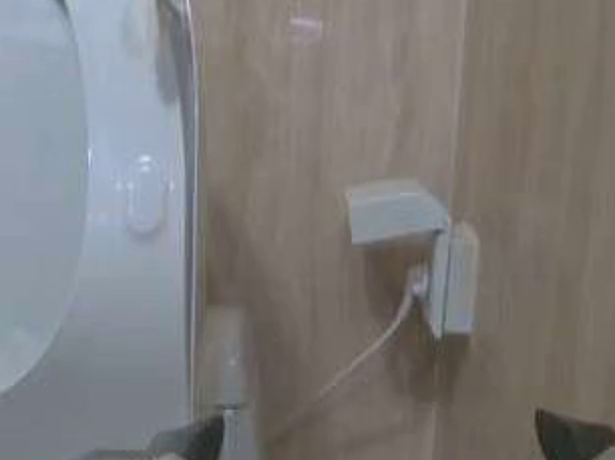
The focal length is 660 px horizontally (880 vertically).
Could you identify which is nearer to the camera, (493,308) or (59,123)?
(59,123)

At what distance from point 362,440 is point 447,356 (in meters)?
0.178

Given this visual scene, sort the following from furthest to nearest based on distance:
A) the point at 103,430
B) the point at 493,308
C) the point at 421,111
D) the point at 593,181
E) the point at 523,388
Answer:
the point at 421,111 → the point at 493,308 → the point at 523,388 → the point at 103,430 → the point at 593,181

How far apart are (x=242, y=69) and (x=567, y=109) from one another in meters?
0.547

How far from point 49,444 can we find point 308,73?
0.563 m

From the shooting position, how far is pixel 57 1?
0.617 metres

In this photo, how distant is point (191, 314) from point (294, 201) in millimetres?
465

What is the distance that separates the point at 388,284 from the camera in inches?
39.81

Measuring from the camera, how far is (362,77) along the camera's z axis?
97.4 cm

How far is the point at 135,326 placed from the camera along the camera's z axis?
54.8cm

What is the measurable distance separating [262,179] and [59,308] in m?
0.439

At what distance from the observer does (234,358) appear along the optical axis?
0.783 m

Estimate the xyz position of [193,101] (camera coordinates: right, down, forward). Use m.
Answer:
(-0.095, -0.082, 0.559)

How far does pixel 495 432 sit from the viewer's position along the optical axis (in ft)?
2.298

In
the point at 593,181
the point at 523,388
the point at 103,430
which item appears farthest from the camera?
the point at 523,388

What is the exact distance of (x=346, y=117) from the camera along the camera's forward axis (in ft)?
3.227

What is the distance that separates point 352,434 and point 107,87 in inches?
24.48

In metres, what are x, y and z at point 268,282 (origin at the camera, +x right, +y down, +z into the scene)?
(-0.057, 0.061, 1.014)

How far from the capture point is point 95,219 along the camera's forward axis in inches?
21.79

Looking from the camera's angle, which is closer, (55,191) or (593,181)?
(593,181)

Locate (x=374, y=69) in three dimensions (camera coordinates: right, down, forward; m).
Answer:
(0.104, -0.182, 0.971)

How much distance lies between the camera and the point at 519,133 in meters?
0.674

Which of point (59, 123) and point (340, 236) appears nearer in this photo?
point (59, 123)
